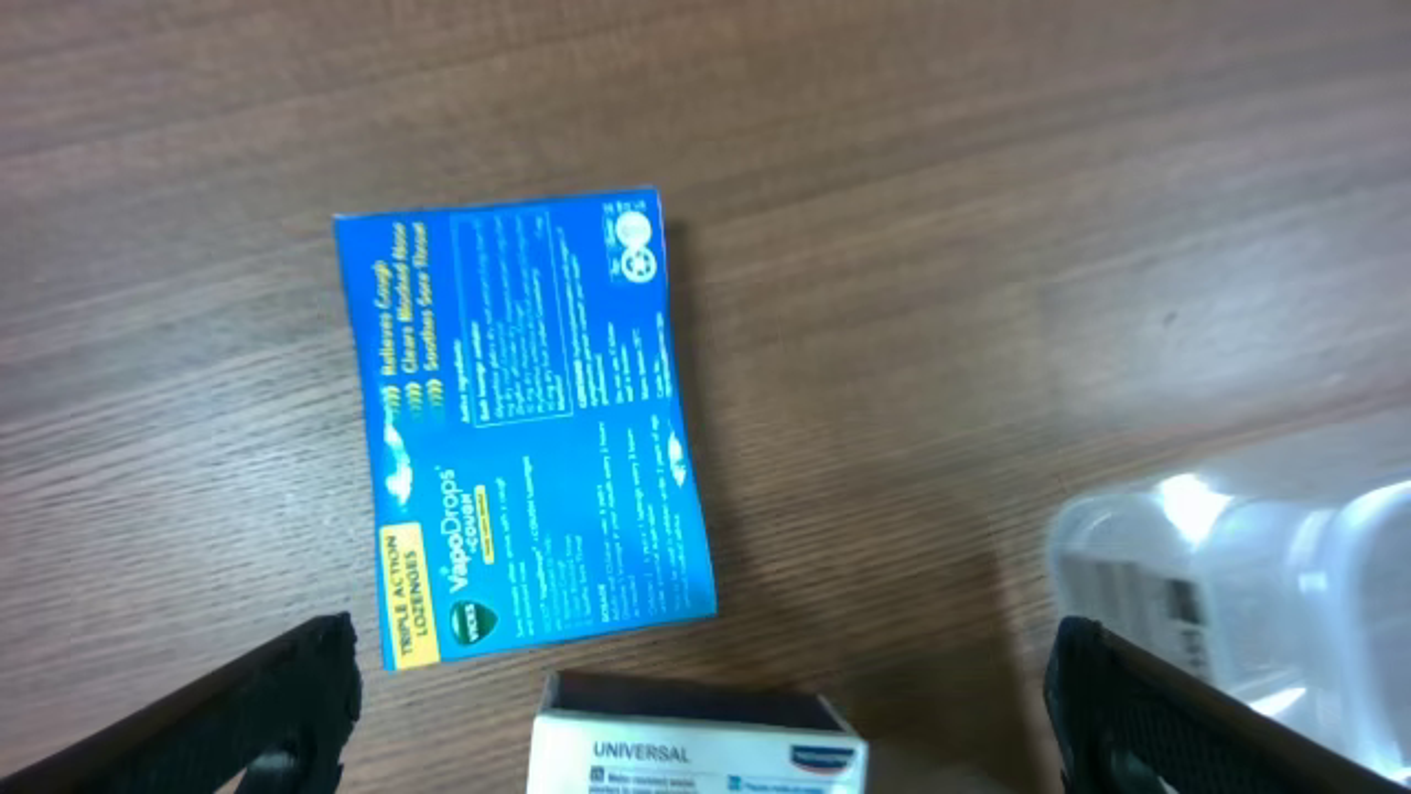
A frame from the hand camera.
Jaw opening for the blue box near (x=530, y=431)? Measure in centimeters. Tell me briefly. 7.8 cm or so.
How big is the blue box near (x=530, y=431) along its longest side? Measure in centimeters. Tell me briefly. around 11.0 cm
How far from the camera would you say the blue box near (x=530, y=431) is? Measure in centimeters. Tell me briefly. Roughly 17.9 cm.
